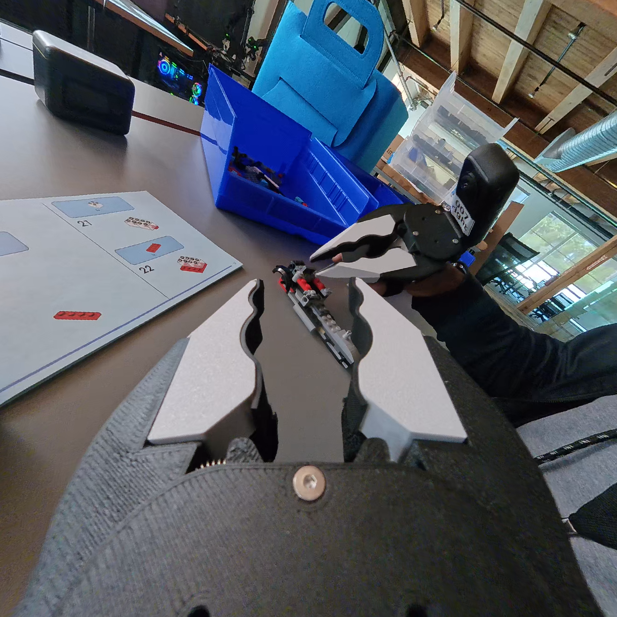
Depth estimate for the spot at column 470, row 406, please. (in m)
Roughly 0.068m.
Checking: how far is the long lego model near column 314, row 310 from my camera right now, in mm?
That's 260mm.
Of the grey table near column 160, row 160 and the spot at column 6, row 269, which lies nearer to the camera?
Should be the spot at column 6, row 269.
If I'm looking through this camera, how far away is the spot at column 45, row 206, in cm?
Its depth is about 18.9cm.
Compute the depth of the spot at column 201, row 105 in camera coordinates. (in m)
Roughly 2.875m.
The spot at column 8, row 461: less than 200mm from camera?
yep
